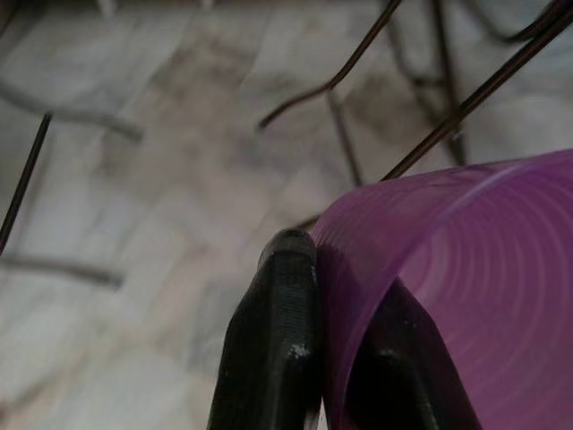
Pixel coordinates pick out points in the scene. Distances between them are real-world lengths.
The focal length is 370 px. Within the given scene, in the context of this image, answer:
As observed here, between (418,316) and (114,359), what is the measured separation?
851 millimetres

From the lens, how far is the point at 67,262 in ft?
2.810

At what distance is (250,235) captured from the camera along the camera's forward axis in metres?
0.886

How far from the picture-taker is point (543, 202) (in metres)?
0.106

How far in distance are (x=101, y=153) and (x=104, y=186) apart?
123mm

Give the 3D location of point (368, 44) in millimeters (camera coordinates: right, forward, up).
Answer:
(180, 853, 405)

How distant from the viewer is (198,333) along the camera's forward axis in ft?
2.557

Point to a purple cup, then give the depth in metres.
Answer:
[466, 296], 0.134 metres

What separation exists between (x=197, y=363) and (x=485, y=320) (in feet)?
2.391

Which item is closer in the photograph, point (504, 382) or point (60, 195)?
point (504, 382)

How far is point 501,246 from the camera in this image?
0.407 feet

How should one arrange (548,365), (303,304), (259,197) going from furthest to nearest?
(259,197), (548,365), (303,304)

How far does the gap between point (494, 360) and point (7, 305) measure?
1.016 meters

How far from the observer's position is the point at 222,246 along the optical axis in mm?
873

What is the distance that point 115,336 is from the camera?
0.782m

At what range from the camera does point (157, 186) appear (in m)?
0.956

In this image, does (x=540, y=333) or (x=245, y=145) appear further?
(x=245, y=145)

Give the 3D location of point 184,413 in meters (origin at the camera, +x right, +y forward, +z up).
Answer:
(-0.210, 0.700, -0.385)
